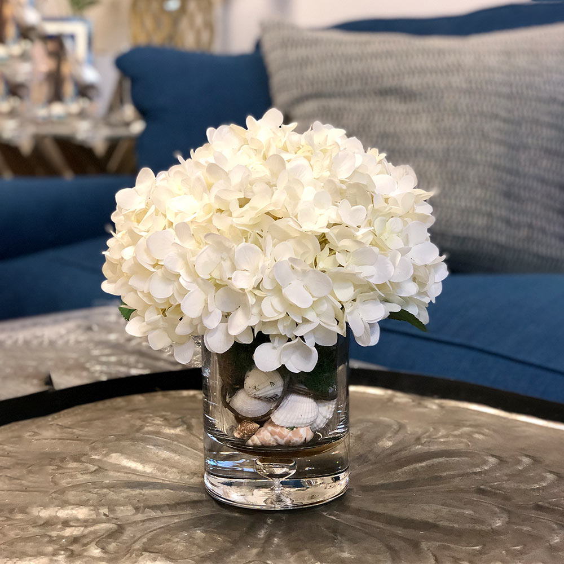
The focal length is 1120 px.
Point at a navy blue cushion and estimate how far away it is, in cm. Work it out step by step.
Position in the image: (190, 97)
Edge pixels: (139, 111), (265, 76)
Size in the image = √((265 − 139)² + (111 − 76)²) = 131 px
Actual size ≈ 24.8 cm
Distance from the camera = focal length × actual size / size in the image = 1120 × 24.8 / 131 = 212.0 cm
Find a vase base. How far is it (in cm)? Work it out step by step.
Position in the image: (274, 496)
Edge pixels: (208, 492), (346, 490)
Size in the image = √((346 − 208)² + (492 − 490)²) = 138 px
Actual size ≈ 10.0 cm
Distance from the camera = focal length × actual size / size in the image = 1120 × 10.0 / 138 = 81.2 cm
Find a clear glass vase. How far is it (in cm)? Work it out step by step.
Position in the image: (274, 428)
Edge pixels: (259, 342), (290, 508)
Size in the image = √((290 − 259)² + (508 − 342)²) = 169 px
Actual size ≈ 12.1 cm
Distance from the camera = focal length × actual size / size in the image = 1120 × 12.1 / 169 = 80.2 cm
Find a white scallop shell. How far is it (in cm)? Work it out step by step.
Position in the image: (295, 411)
Edge pixels: (270, 416), (317, 406)
Size in the image = √((317 − 270)² + (416 − 406)²) = 48 px
Actual size ≈ 3.4 cm
Distance from the camera = focal length × actual size / size in the image = 1120 × 3.4 / 48 = 79.3 cm
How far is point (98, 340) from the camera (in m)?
1.344
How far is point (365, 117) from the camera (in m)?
1.871
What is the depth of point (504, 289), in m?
1.528
